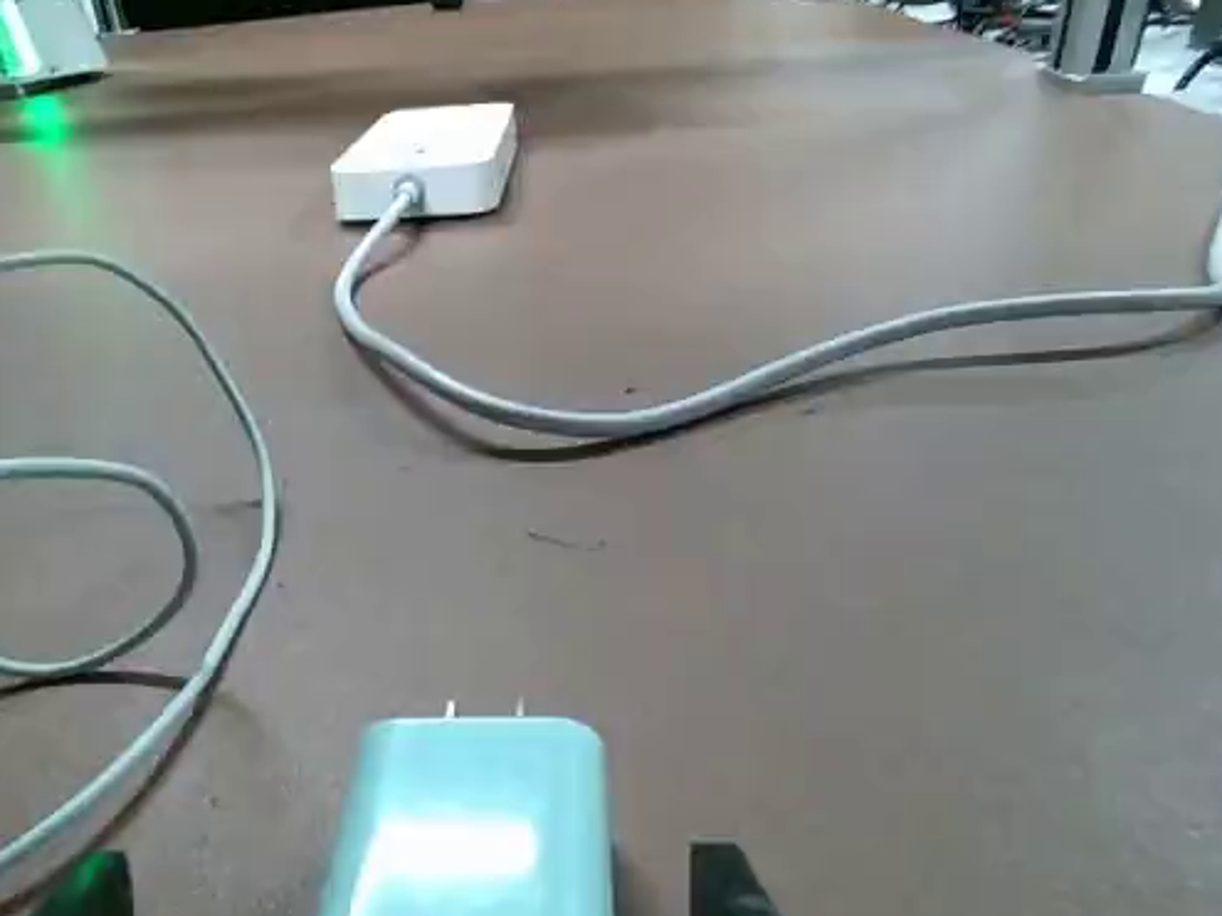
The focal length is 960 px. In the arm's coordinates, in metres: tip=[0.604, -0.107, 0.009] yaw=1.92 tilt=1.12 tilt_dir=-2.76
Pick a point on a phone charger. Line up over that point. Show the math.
Phone charger: pixel (470, 877)
Where the gripper would land: (419, 857)
Gap right in the image ≈ 0.010 m
Gap up in the image ≈ -0.017 m
Image right, in the arm's axes = (cos(yaw), sin(yaw)) = (cos(1.92), sin(1.92)) = (-0.342, 0.940)
Image up, in the arm's axes = (-sin(yaw), cos(yaw)) = (-0.940, -0.342)
Move = gap right * image right + gap up * image up = 0.010 * (-0.342, 0.940) + (-0.017) * (-0.940, -0.342) = (0.013, 0.015) m
Goal = tip + move = (0.604, -0.107) + (0.013, 0.015) = (0.617, -0.092) m
Length of the move = sqrt(0.013^2 + 0.015^2) = 0.01985 m
Lined up already (within 0.02 m)? 0.01985 < 0.02, so yes
